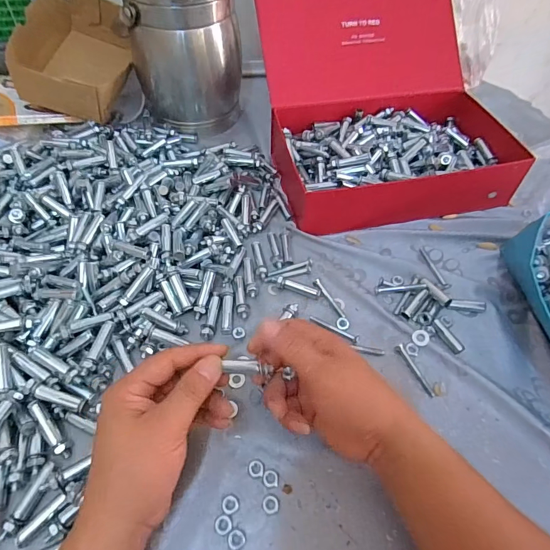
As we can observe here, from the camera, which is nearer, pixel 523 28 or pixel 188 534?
pixel 188 534

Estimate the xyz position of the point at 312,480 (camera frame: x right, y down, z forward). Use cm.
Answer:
(3.1, 17.2, 33.2)

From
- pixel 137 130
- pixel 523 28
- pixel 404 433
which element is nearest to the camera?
pixel 404 433

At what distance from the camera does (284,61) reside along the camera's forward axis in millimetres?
527

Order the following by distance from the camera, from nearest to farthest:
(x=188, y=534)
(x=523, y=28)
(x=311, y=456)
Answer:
(x=188, y=534), (x=311, y=456), (x=523, y=28)

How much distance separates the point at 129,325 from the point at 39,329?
0.279 ft

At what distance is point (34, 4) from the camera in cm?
55.4

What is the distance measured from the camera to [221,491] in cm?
32.3

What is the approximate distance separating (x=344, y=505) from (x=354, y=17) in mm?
607

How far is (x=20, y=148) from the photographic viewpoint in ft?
1.628

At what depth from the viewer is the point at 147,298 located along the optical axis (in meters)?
0.409

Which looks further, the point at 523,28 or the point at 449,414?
the point at 523,28

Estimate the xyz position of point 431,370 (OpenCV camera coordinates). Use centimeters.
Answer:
(15.7, 9.5, 39.3)

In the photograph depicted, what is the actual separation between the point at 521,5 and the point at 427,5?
49.2cm

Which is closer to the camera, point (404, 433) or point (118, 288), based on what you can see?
point (404, 433)

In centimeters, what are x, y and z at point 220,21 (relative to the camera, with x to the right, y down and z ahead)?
(-7.5, -35.0, 51.1)

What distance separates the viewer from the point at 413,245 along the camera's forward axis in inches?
19.23

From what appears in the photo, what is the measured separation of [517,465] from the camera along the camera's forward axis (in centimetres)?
34.8

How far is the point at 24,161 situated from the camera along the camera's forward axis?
504 mm

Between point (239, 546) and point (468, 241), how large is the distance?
42.1 cm

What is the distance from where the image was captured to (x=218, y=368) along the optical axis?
0.975ft

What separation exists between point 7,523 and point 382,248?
1.474 feet

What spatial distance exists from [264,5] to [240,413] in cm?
52.5
